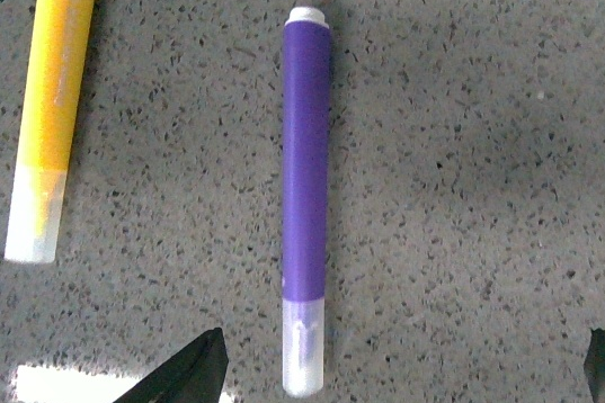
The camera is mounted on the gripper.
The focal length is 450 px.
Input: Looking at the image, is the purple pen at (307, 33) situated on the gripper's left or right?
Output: left
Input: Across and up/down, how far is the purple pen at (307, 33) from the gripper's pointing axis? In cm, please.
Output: left by 2.6 and up by 5.9
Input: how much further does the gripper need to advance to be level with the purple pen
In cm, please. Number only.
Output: 8.3
